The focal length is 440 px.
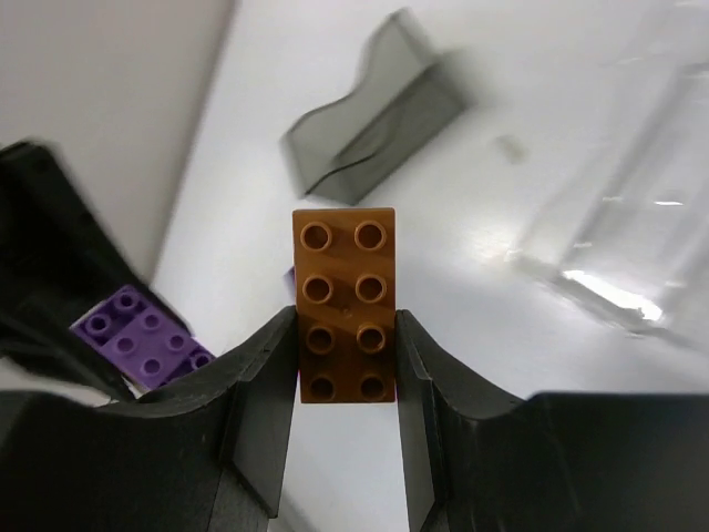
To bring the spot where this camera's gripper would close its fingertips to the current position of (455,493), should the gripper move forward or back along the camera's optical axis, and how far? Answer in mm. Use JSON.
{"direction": "back", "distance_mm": 90}

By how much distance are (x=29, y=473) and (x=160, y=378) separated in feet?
0.61

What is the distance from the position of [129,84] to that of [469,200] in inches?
22.19

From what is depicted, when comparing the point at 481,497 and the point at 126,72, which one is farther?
the point at 126,72

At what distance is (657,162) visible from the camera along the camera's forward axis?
265mm

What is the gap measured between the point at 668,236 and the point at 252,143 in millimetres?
496

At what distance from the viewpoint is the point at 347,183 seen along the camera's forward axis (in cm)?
39.8

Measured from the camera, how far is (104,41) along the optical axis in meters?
0.60

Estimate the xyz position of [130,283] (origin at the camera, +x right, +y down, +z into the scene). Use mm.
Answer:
(-121, 10, 223)

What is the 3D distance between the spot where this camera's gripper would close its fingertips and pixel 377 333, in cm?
1.7

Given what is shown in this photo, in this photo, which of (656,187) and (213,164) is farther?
(213,164)

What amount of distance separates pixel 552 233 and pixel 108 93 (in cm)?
63.9

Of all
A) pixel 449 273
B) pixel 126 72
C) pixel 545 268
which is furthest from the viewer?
pixel 126 72

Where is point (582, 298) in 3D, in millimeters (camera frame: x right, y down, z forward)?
(143, 23, 283)

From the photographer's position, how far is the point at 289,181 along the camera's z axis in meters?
0.52

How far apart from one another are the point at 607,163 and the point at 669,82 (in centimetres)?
5.8

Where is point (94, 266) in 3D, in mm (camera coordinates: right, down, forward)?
(-137, 2, 219)

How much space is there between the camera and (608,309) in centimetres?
27.2

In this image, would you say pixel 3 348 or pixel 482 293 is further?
pixel 482 293

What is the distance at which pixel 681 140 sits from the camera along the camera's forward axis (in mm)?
259

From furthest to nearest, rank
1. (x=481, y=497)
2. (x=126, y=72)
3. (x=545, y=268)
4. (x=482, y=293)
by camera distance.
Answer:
1. (x=126, y=72)
2. (x=482, y=293)
3. (x=545, y=268)
4. (x=481, y=497)

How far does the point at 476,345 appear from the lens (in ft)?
1.08

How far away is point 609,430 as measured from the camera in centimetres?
3.2

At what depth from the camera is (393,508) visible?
355 mm

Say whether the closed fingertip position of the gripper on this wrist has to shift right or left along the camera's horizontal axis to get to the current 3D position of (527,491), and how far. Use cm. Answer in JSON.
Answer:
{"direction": "right", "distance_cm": 1.9}

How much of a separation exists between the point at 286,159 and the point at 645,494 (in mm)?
535

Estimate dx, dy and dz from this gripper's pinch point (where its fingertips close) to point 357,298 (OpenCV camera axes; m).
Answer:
(0.004, -0.008, -0.015)
